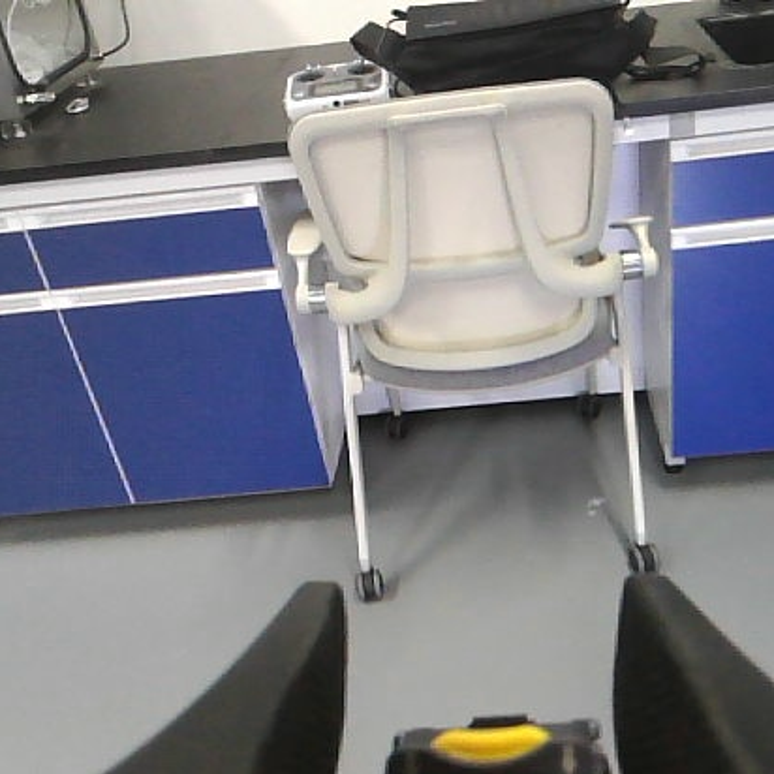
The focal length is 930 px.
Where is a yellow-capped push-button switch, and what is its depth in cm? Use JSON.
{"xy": [493, 743], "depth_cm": 10.5}
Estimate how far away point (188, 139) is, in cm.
151.0
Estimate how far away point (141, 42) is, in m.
2.084
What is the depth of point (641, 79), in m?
1.497
